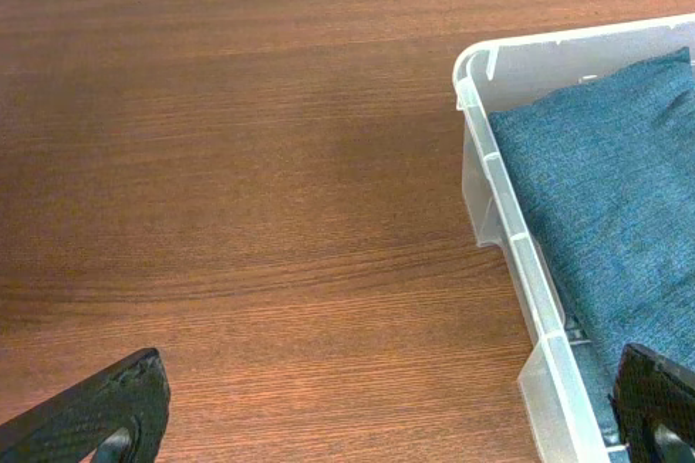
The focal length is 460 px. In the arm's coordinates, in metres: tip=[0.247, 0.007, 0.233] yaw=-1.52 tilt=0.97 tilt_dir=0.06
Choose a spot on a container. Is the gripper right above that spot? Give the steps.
Container: pixel (509, 70)
Going straight down, the gripper lands at: (399, 440)
Offset right in the picture ≈ 0.076 m
Offset up in the picture ≈ 0.222 m
Picture right, in the arm's axes = (cos(yaw), sin(yaw)) = (cos(-1.52), sin(-1.52)) = (0.051, -0.999)
Picture up, in the arm's axes = (-sin(yaw), cos(yaw)) = (0.999, 0.051)
Move = offset right * picture right + offset up * picture up = 0.076 * (0.051, -0.999) + 0.222 * (0.999, 0.051) = (0.226, -0.065) m
New position = tip + move = (0.247, 0.007) + (0.226, -0.065) = (0.473, -0.058) m
Distance to move = sqrt(0.226^2 + (-0.065)^2) = 0.235 m
Lined up (within 0.02 m)? 0.235 >= 0.02, so no
